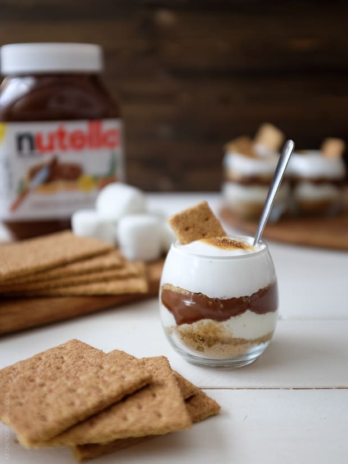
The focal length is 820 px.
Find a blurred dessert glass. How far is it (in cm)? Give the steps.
Position in the image: (253, 174)
Opposite edges: (250, 218), (262, 125)
Size in the image = √((262 - 250)² + (218 - 125)²) = 94 px
Actual size ≈ 8.4 cm
Distance from the camera = focal length × actual size / size in the image = 820 × 8.4 / 94 = 73.3 cm
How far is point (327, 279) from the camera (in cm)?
57.9
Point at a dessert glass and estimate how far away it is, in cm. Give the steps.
Position in the image: (219, 305)
Opposite edges: (177, 242), (252, 360)
Size in the image = √((252 - 177)² + (360 - 242)²) = 140 px
Actual size ≈ 7.2 cm
Distance from the camera = focal length × actual size / size in the image = 820 × 7.2 / 140 = 42.2 cm
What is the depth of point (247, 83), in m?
0.894
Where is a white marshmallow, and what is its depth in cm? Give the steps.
Position in the image: (119, 201)
Opposite edges: (95, 203), (145, 198)
Size in the image = √((145 - 95)² + (203 - 198)²) = 50 px
Actual size ≈ 3.8 cm
Distance from the camera = focal length × actual size / size in the image = 820 × 3.8 / 50 = 62.3 cm
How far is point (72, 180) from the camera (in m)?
0.659
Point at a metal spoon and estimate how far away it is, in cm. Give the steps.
Position in the image: (274, 187)
Opposite edges: (253, 246), (291, 140)
Size in the image = √((291 - 253)² + (246 - 140)²) = 113 px
Actual size ≈ 6.0 cm
Distance from the camera = focal length × actual size / size in the image = 820 × 6.0 / 113 = 43.5 cm
